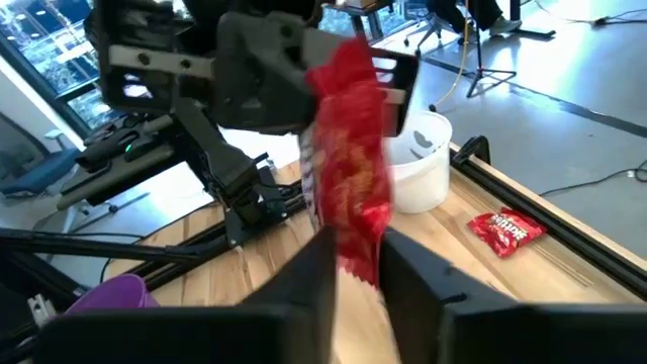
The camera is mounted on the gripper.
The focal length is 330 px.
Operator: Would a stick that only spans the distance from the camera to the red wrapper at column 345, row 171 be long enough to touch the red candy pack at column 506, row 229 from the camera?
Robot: no
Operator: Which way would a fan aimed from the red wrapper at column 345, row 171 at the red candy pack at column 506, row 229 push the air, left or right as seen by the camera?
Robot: right
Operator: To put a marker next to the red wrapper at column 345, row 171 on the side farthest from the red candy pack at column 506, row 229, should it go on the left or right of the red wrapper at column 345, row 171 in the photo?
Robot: left
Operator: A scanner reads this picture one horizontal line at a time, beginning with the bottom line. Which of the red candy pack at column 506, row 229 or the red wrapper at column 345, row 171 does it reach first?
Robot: the red candy pack
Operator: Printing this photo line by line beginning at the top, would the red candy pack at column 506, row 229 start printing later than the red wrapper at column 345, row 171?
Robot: yes
